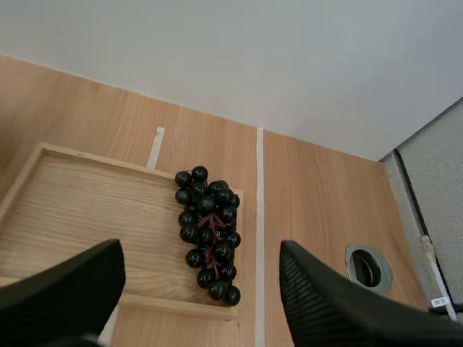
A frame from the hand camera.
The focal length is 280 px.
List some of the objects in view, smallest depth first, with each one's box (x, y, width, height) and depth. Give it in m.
- wooden tray: [0, 144, 237, 176]; 0.317 m
- black grape bunch: [175, 166, 66, 141]; 0.329 m

